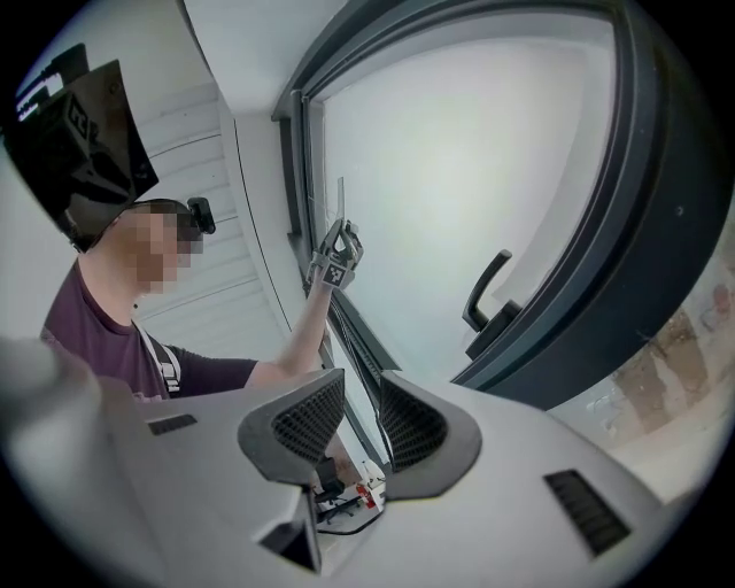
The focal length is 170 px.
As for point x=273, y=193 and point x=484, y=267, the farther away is point x=273, y=193.
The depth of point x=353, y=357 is 61.1 centimeters.
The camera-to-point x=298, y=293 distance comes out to 177.8 centimeters.
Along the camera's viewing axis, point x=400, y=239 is 39.7 centimeters out.
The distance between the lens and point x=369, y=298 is 62.0 centimeters.
